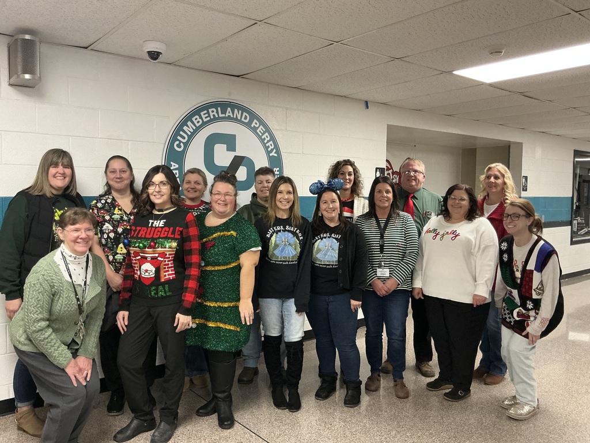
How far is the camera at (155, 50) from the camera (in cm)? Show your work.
Edges: (142, 49), (166, 49)
True size ≈ 16.1 cm
Size in the image = 166 − 142 = 24 px
Focal length ≈ 480 px
Distance = focal length × true size ÷ size in the image = 480 × 16.1 ÷ 24 = 322.0 cm
